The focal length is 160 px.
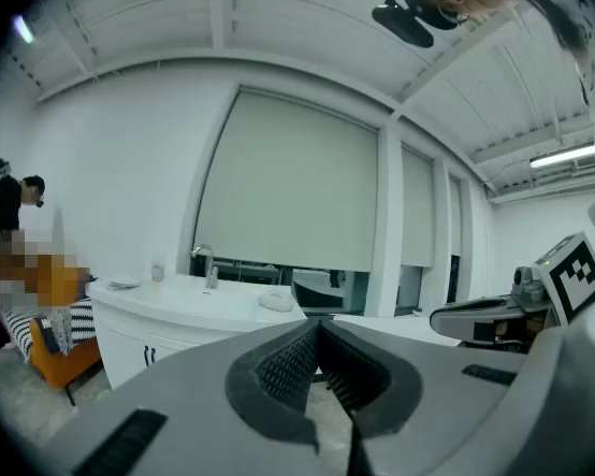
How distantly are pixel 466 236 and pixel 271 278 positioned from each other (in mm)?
2674

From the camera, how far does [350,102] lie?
125.1 centimetres

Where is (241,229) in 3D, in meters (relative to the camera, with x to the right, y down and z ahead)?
(-0.422, -0.064, 1.191)

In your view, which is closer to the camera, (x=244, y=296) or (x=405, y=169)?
(x=244, y=296)

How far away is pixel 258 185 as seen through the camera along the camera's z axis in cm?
122.9

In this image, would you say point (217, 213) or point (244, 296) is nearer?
point (244, 296)

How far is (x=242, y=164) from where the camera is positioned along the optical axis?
1.213m

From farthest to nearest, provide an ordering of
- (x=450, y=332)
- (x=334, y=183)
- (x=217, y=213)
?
(x=334, y=183) > (x=217, y=213) > (x=450, y=332)

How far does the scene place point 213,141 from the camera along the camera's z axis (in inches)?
43.83

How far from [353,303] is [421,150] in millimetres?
2035

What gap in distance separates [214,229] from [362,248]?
1.225 metres

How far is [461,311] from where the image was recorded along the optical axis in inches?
4.90

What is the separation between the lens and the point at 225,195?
1179 millimetres

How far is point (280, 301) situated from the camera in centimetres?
75.5

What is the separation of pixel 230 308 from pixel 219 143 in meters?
1.257

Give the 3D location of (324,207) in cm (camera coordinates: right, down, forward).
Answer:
(22.6, -25.2, 131.6)

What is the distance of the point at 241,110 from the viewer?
1.231 meters
